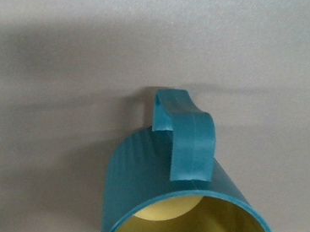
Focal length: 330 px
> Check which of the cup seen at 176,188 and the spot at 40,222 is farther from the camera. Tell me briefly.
That would be the spot at 40,222.
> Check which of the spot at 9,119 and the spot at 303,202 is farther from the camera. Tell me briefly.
That would be the spot at 303,202.
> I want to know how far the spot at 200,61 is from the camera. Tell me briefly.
Roughly 206 millimetres from the viewpoint.
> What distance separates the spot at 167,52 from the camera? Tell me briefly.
I'd say 203 millimetres.
